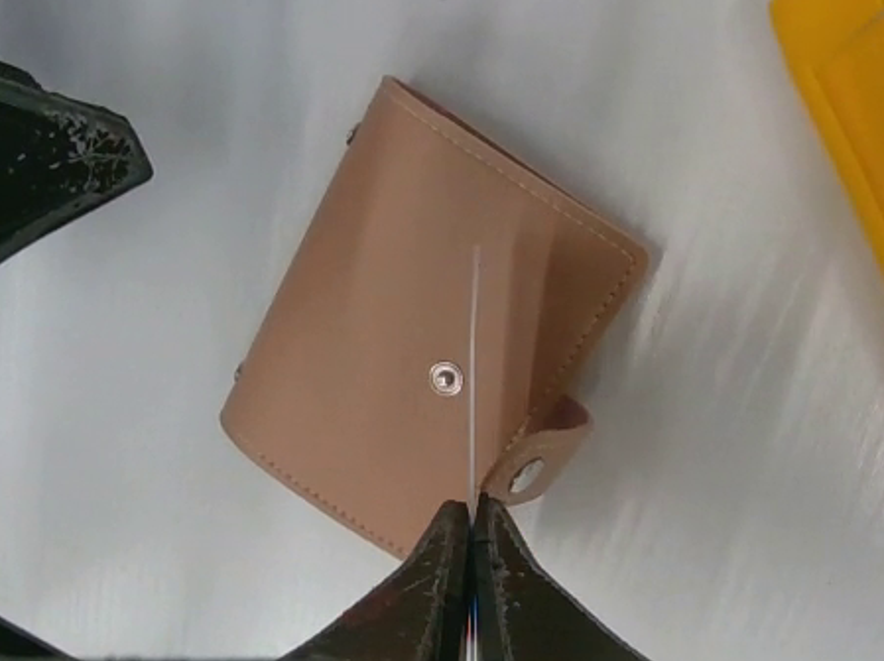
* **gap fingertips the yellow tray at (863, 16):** 109 millimetres
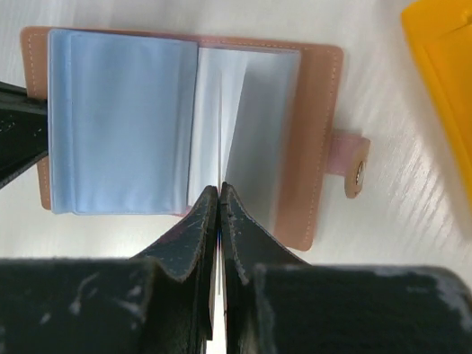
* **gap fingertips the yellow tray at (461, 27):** 106 millimetres
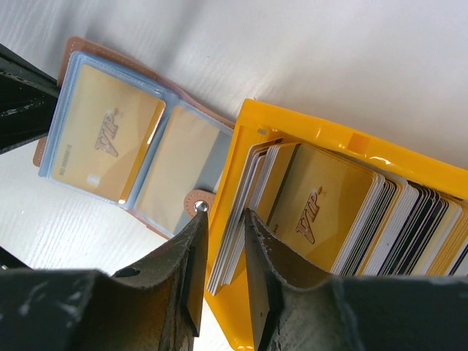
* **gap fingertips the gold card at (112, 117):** 105 millimetres
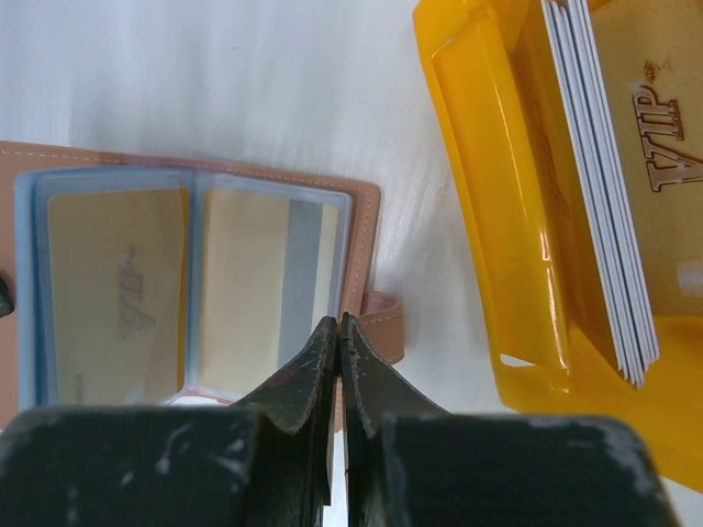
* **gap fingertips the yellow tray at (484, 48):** 93 millimetres
